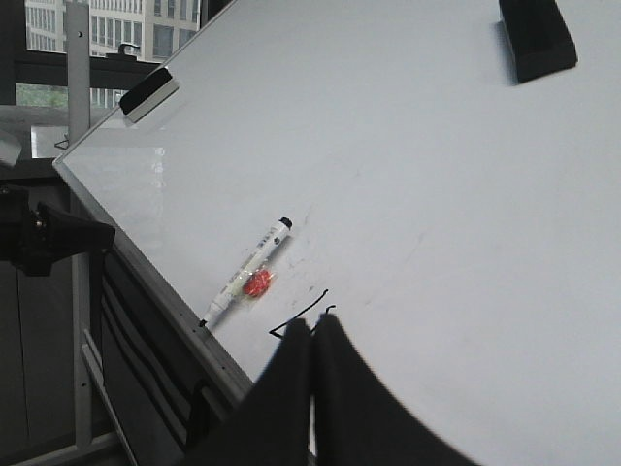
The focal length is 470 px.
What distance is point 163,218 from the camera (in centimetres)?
60.8

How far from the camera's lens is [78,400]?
1185 millimetres

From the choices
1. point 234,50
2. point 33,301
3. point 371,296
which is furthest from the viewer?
point 33,301

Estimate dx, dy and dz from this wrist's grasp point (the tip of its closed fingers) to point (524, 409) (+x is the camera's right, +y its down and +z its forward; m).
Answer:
(0.126, 0.080, 0.171)

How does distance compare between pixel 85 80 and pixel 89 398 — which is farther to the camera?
pixel 89 398

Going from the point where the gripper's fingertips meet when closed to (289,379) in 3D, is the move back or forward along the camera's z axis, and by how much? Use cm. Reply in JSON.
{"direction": "back", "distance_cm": 3.4}

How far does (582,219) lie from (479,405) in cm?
15.4

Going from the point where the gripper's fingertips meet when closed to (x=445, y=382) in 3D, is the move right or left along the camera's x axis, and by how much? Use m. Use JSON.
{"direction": "right", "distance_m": 0.087}

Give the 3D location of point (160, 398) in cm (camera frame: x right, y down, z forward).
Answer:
(-20.4, 23.3, 63.4)

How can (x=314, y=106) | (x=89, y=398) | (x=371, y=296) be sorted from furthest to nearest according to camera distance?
1. (x=89, y=398)
2. (x=314, y=106)
3. (x=371, y=296)

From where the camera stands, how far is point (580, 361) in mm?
291

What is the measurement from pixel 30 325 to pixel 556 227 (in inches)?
43.88

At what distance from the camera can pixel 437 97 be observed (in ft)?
1.649

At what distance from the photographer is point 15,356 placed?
42.72 inches

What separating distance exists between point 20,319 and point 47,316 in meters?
0.051

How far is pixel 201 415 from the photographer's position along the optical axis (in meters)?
0.478

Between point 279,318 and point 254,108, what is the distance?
0.358 meters

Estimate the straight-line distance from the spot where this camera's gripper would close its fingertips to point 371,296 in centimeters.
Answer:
27.7

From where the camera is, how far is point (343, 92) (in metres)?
0.592

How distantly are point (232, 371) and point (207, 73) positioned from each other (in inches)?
22.82

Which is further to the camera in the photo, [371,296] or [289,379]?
[371,296]

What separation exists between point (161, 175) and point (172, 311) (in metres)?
0.261

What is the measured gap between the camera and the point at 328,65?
2.123 ft

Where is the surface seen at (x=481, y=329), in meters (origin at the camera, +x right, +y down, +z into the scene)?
(0.116, 0.074, 0.330)

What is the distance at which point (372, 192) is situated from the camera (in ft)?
1.517

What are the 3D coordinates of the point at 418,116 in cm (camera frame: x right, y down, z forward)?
(10.9, -11.2, 49.9)

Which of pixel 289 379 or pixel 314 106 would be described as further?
pixel 314 106
